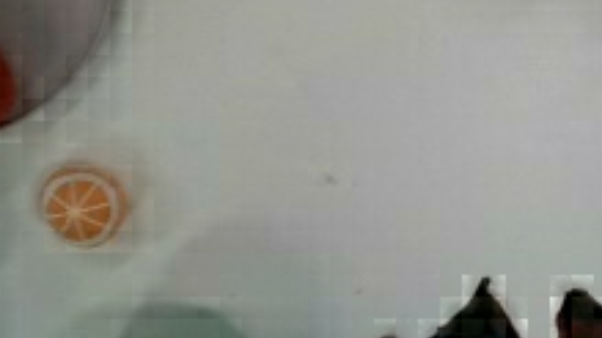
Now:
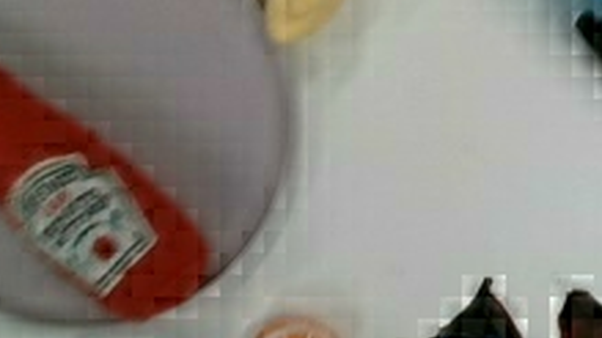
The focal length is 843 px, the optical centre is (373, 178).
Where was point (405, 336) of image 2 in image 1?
out of view
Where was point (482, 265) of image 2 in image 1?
out of view
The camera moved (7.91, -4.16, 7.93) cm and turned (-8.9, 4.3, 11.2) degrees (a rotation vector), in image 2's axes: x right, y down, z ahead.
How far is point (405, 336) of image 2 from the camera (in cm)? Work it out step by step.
In image 1: out of view, so can't triangulate
Depth by eye ≈ 49.3 cm
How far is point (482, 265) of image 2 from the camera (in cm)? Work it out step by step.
In image 1: out of view, so can't triangulate
Depth by eye ≈ 49.3 cm
